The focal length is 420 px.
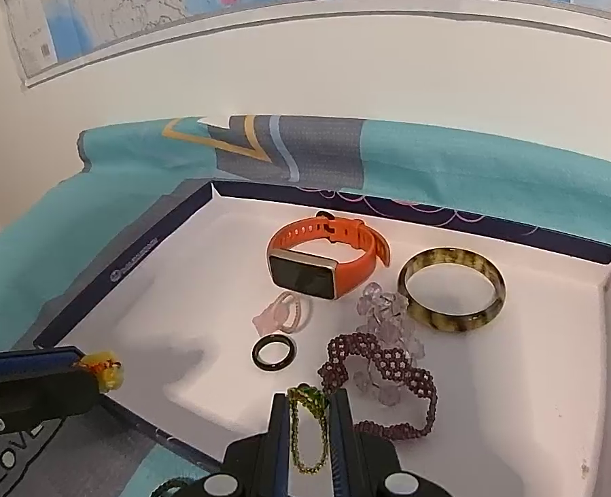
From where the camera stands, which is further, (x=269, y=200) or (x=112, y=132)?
(x=112, y=132)

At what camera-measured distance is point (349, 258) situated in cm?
26.2

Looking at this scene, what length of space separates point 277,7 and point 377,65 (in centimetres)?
10.2

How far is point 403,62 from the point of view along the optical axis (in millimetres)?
299

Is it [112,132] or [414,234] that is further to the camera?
[112,132]

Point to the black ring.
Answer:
(275, 355)

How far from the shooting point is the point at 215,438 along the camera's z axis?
0.17 m

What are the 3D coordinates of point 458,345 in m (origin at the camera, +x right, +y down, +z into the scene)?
(0.077, 0.047, 0.194)

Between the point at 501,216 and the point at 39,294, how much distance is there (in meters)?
0.38

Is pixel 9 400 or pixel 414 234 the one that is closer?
pixel 9 400

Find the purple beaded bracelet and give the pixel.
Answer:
(389,371)

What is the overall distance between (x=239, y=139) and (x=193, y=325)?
0.743 ft

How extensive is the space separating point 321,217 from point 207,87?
0.758 ft

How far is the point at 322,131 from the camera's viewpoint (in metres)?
0.35

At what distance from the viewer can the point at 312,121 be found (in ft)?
1.18

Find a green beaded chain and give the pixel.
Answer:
[308, 432]

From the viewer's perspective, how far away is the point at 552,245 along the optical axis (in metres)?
0.21

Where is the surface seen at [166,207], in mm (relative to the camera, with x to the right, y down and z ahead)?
(-123, -39, 357)

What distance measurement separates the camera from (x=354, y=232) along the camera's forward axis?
0.26 metres

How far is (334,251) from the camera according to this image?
0.27 meters
